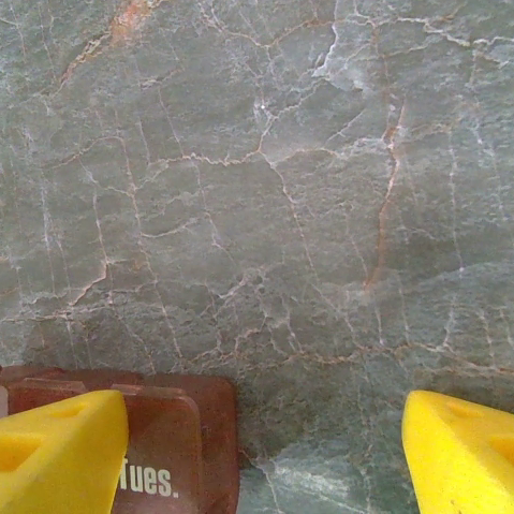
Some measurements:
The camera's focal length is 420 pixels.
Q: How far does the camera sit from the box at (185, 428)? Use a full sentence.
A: The box at (185, 428) sits 93 mm from the camera.
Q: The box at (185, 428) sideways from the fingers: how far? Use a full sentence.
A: The horizontal offset in the image from the tool tip to the box at (185, 428) is 18 mm to the left.
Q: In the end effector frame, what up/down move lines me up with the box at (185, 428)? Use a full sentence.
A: In the wrist view, the vertical jog that puts the tool tip in line with the box at (185, 428) is 3 mm down.
